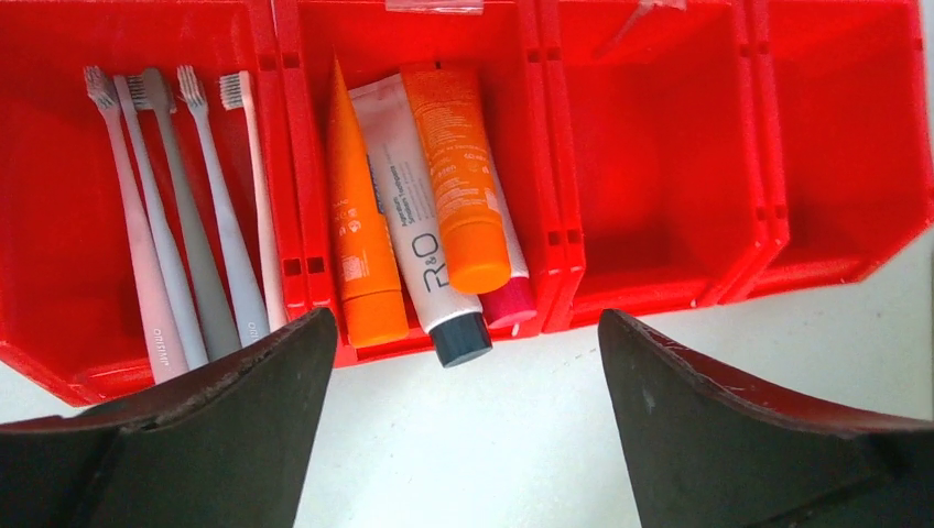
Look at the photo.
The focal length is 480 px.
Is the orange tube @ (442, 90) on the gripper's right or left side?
left
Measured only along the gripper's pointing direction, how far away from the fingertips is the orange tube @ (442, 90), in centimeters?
15.9 centimeters
